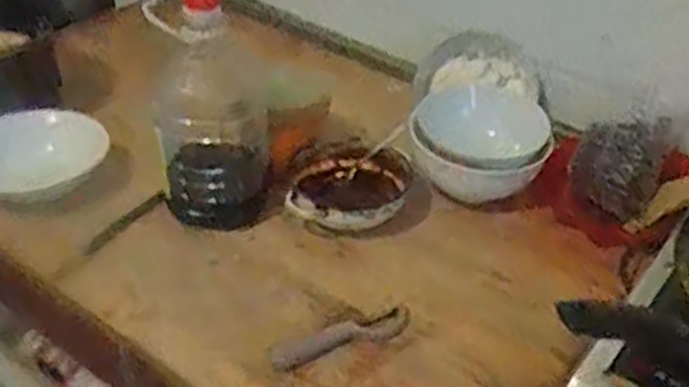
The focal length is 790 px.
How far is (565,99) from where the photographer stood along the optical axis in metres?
1.109

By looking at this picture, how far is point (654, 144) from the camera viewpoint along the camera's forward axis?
99.2 centimetres

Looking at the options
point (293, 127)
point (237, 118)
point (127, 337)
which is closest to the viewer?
point (127, 337)

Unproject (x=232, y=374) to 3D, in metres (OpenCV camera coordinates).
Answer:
(-0.123, 0.197, 0.873)

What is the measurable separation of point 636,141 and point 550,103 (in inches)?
6.38

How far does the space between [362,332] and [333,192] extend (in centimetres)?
23.2

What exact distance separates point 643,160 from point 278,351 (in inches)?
20.62

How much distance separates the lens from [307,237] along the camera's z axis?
955 mm

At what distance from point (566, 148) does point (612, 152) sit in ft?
0.190

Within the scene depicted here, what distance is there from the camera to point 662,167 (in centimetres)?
99.7

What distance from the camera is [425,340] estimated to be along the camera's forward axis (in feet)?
2.725

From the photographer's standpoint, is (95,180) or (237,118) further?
(95,180)

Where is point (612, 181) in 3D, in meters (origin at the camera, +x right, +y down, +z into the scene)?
(0.343, -0.015, 1.004)

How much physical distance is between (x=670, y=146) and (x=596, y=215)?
127mm

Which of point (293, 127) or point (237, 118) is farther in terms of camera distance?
point (293, 127)

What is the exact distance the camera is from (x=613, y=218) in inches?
39.71

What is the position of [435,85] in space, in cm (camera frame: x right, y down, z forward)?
(13.5, -16.0, 117.5)

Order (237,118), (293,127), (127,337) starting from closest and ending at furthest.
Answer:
1. (127,337)
2. (237,118)
3. (293,127)

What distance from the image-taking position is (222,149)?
93.4 centimetres

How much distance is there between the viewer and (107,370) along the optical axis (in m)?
0.907

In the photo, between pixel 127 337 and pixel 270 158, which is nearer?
pixel 127 337

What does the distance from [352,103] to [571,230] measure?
417 mm

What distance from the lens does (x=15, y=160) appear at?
3.456 feet
